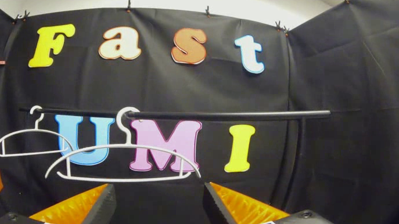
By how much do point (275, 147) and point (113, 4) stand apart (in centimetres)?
152.1

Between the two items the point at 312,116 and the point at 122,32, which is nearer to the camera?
the point at 312,116

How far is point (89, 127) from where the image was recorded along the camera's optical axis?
80.0 centimetres

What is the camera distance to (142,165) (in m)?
0.860

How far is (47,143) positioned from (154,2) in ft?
4.084

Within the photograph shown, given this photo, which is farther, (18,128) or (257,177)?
(257,177)

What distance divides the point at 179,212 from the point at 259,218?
0.989 m

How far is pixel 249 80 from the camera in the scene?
107.7 centimetres

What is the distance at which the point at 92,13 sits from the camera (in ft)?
2.787

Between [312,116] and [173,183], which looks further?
[173,183]

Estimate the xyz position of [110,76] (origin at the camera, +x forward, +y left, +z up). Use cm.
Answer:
(86.5, 45.7, 20.7)

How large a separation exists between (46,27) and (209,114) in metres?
1.164

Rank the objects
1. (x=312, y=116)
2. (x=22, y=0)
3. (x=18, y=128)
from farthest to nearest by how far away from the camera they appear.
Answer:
(x=22, y=0) → (x=18, y=128) → (x=312, y=116)

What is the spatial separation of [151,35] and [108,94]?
0.459m

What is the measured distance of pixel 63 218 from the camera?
6.9 centimetres

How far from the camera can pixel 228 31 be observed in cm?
109.5

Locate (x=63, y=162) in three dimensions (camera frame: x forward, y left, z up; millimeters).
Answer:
(751, 691, -322)

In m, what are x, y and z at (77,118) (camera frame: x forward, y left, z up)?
(0.781, 0.600, -0.045)

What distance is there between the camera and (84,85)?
0.804 metres

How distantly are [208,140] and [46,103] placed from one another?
896 mm

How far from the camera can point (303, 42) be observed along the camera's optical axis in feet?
3.676

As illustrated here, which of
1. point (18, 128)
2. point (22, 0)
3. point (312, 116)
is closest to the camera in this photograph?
point (312, 116)

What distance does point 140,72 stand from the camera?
0.915 m
